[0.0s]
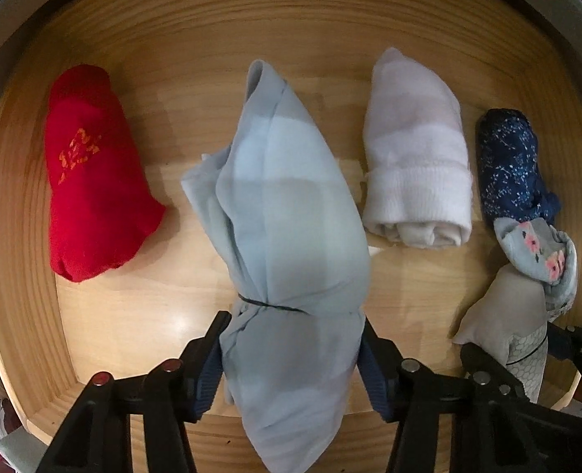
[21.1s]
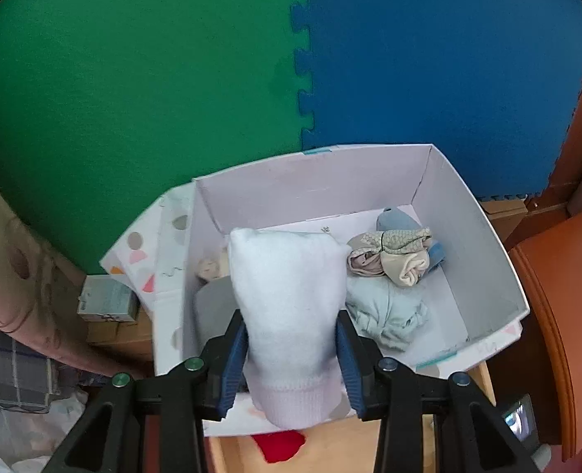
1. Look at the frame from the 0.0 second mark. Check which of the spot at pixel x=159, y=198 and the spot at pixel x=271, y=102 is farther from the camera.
The spot at pixel x=159, y=198
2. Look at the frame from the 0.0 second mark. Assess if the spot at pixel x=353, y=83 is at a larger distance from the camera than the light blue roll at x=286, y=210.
Yep
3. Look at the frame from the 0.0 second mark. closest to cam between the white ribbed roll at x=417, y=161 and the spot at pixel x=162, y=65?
The white ribbed roll at x=417, y=161
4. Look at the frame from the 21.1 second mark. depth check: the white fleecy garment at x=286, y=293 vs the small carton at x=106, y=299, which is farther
The small carton
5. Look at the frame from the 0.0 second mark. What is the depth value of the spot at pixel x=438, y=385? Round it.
6cm
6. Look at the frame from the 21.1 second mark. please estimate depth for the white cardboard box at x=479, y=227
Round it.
21cm
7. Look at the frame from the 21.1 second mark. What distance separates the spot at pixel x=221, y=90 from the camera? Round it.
33cm
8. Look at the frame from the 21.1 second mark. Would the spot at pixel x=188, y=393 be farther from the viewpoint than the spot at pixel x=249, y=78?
Nope
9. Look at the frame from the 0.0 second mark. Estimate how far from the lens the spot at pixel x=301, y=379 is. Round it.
9cm
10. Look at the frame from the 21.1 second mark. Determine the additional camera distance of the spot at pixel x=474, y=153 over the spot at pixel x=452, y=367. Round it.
36cm
